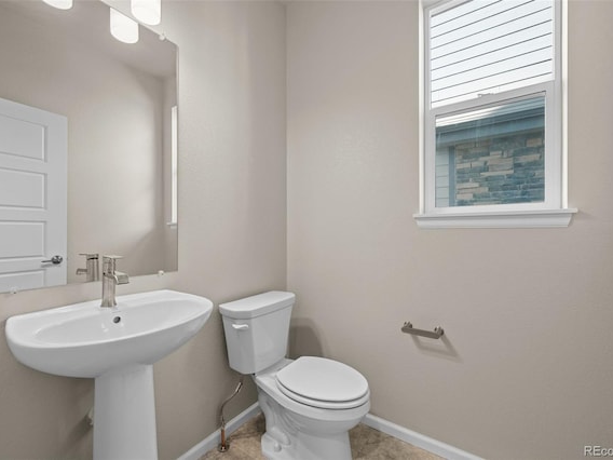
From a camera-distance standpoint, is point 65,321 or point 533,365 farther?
point 533,365

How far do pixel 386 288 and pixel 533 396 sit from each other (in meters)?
0.79

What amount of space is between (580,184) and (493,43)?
2.63 ft

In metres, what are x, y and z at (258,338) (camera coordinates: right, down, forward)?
(-0.25, 0.57, 1.66)

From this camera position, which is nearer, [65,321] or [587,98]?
[65,321]

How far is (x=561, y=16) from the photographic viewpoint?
1365 millimetres

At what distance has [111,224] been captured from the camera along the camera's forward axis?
1315 millimetres

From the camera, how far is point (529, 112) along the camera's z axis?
1.46 m

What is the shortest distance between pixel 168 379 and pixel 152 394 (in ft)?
1.12

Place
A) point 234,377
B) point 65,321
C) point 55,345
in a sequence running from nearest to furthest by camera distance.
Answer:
point 55,345
point 65,321
point 234,377

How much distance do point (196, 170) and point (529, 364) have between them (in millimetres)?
1810

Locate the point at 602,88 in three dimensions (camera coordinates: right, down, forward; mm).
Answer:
(1177, -563, 1249)

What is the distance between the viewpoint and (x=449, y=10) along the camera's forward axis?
168 centimetres

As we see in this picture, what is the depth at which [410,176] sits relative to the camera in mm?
1707

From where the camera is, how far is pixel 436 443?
1.63 m

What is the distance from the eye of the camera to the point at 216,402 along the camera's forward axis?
1710 mm

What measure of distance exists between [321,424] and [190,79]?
173 cm

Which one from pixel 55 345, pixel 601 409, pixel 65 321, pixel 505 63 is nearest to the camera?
pixel 55 345

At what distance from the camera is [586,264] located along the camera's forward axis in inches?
50.6

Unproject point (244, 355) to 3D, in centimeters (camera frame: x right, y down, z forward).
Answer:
(-32, 66, 165)

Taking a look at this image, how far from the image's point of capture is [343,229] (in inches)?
76.9

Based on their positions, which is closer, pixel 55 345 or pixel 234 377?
pixel 55 345

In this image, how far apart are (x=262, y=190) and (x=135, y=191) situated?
0.78m
